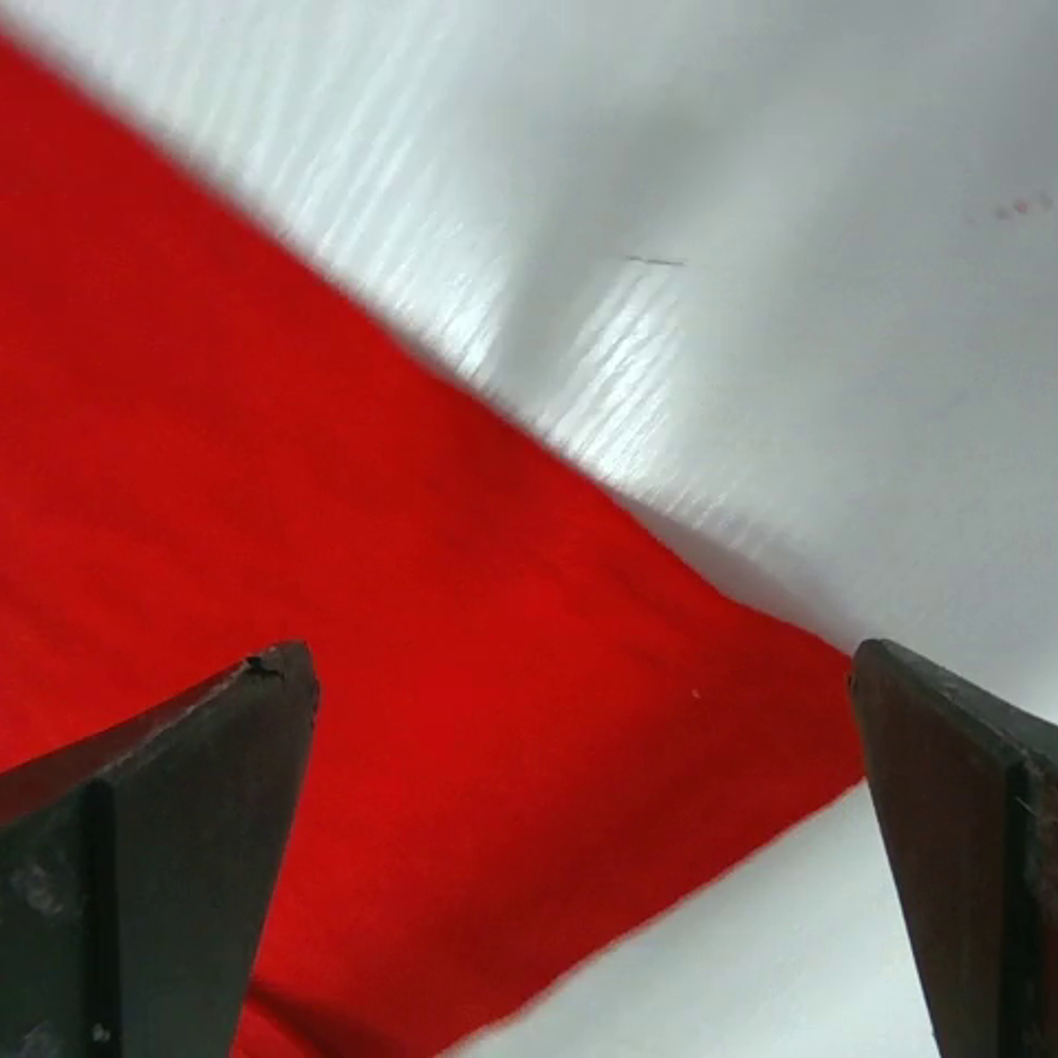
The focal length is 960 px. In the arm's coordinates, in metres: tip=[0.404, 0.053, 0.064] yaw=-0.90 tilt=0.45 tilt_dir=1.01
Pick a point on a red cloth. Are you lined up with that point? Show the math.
Red cloth: at (54, 461)
Where the gripper would land: (627, 513)
Error right in the picture ~ -0.133 m
Error up in the picture ~ 0.005 m
Picture right, in the arm's axes = (cos(yaw), sin(yaw)) = (cos(-0.90), sin(-0.90)) = (0.622, -0.783)
Picture up, in the arm's axes = (-sin(yaw), cos(yaw)) = (0.783, 0.622)
Move = error right * picture right + error up * picture up = -0.133 * (0.622, -0.783) + 0.005 * (0.783, 0.622) = (-0.079, 0.107) m
Target = tip + move = (0.404, 0.053) + (-0.079, 0.107) = (0.325, 0.160) m
Distance to move = sqrt((-0.079)**2 + 0.107**2) = 0.133 m
Lined up (within 0.02 m)? 0.133 >= 0.02, so no
